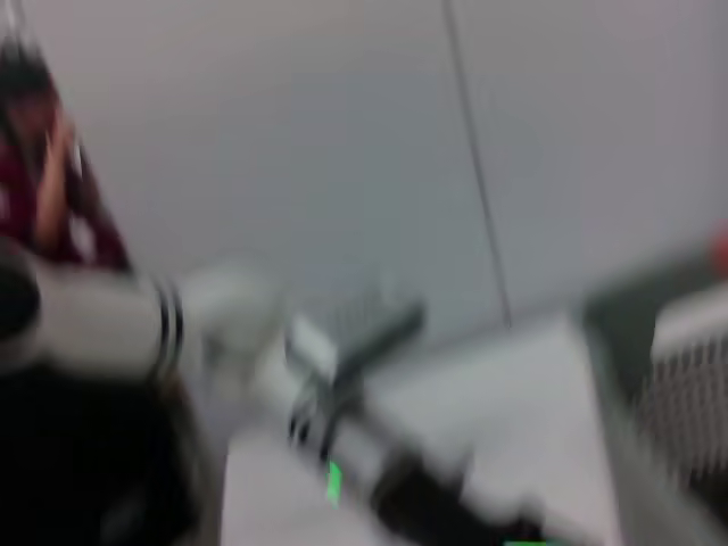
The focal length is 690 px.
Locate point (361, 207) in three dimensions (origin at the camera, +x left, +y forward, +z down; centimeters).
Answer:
(0.9, 63.4, -6.3)

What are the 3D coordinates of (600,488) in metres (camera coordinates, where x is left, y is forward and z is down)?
(-0.164, 0.498, 0.153)

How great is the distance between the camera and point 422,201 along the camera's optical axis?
64.5cm

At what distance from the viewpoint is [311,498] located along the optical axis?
566 millimetres

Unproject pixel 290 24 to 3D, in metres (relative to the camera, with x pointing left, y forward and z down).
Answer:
(0.064, 0.554, -0.201)

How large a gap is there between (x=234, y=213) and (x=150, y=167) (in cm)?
7.9

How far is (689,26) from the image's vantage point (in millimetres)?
634

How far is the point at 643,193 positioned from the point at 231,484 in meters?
0.484

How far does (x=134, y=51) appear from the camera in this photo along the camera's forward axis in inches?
21.24

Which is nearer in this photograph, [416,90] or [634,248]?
[416,90]

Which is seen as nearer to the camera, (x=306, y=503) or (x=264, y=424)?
(x=306, y=503)

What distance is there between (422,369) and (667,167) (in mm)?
315

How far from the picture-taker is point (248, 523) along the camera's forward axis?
561mm

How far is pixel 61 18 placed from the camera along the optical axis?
1.703 ft

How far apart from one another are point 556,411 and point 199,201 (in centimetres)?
35.4

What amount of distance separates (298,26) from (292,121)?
0.248 ft

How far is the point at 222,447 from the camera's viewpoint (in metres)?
0.663

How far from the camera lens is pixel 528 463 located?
1.763 feet

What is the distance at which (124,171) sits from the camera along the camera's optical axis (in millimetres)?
577

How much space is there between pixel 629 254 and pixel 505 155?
0.606 ft
